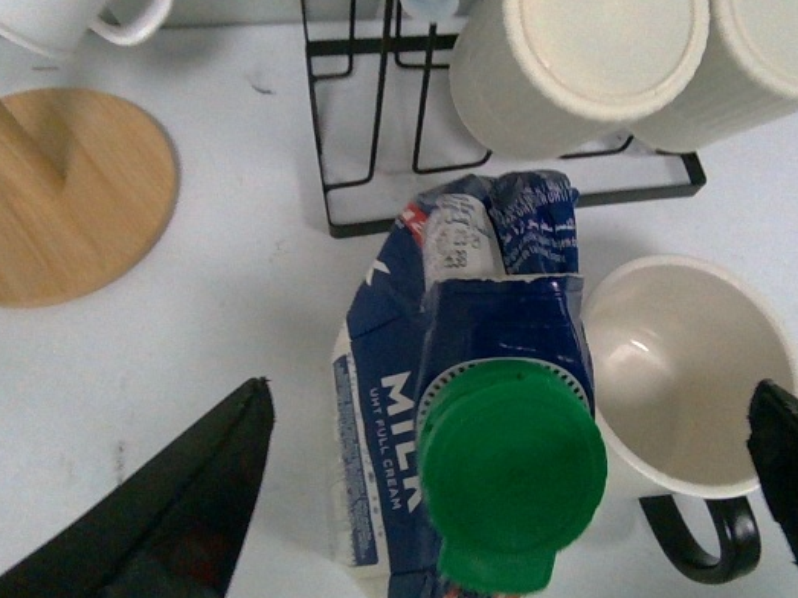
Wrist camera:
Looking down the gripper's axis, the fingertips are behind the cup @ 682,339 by 158 mm.
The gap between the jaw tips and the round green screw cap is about 12 mm.
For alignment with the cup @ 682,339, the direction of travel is right.
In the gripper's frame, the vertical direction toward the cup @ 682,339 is down.
